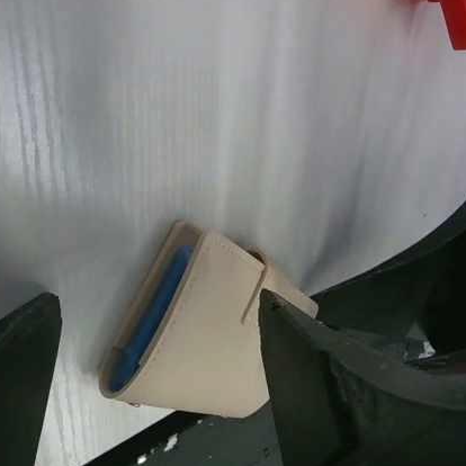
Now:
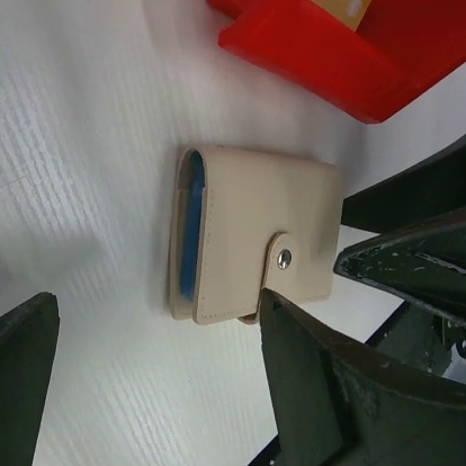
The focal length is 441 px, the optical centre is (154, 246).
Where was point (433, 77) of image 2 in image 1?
out of view
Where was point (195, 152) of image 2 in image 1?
moved
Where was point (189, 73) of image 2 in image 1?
out of view
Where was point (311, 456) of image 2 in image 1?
on the gripper
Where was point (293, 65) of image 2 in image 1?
out of view
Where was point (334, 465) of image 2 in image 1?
on the gripper
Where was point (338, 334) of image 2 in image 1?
on the gripper
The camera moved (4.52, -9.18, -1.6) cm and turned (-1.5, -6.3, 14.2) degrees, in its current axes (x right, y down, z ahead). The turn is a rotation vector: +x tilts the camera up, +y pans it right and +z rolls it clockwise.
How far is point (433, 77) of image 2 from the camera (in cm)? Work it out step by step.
Same point in image 1: out of view, so can't triangulate
Estimated depth ≈ 20.8 cm
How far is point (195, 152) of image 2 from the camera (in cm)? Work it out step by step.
Same point in image 1: it moved, so can't triangulate
Estimated depth ≈ 18.5 cm
